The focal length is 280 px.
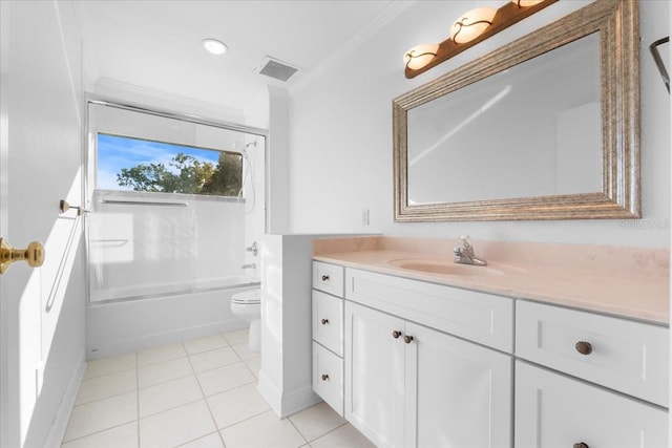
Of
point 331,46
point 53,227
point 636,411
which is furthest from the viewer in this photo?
point 331,46

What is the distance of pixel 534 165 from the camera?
1.20 m

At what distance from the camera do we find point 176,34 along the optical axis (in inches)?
80.0

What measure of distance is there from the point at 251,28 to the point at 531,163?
6.52ft

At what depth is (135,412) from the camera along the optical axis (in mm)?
1476

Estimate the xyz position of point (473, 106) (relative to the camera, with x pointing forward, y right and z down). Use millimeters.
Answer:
(1400, 692, -594)

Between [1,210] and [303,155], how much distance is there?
2221 millimetres

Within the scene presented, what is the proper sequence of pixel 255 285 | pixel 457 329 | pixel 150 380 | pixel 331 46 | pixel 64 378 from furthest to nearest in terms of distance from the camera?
1. pixel 255 285
2. pixel 331 46
3. pixel 150 380
4. pixel 64 378
5. pixel 457 329

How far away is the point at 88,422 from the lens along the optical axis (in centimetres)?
140

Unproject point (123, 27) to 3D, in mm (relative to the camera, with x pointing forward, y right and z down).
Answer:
(1977, -1515, -1399)

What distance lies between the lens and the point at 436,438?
3.07 ft

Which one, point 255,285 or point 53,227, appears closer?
point 53,227

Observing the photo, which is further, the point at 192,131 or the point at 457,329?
the point at 192,131

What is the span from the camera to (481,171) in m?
1.38

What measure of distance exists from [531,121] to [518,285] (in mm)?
828

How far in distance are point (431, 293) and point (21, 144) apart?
140 centimetres

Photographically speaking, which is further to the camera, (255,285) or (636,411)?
(255,285)

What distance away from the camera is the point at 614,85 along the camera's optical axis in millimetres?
976

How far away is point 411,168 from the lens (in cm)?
169

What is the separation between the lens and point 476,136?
1394mm

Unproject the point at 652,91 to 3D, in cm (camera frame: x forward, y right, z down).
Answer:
(92, 105, -44)

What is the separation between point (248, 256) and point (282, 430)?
1979 millimetres

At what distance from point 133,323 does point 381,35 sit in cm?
286
